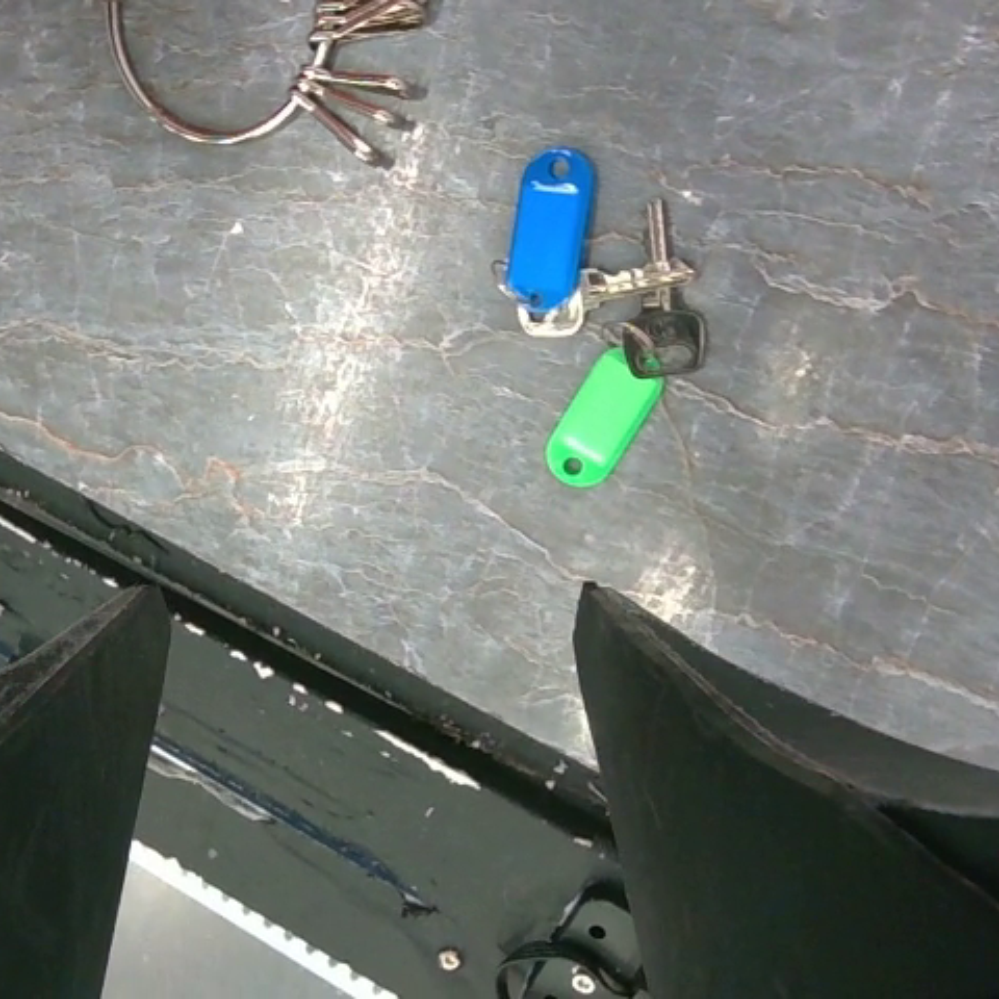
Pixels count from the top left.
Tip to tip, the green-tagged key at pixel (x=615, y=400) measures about 4.1 cm.
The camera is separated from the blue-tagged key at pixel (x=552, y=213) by 27.1 cm.
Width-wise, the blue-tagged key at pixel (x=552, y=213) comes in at 2.1 cm.
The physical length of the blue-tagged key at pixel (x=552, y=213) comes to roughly 4.9 cm.
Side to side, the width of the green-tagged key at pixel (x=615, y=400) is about 2.2 cm.
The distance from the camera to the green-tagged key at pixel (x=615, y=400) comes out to 28.0 cm.
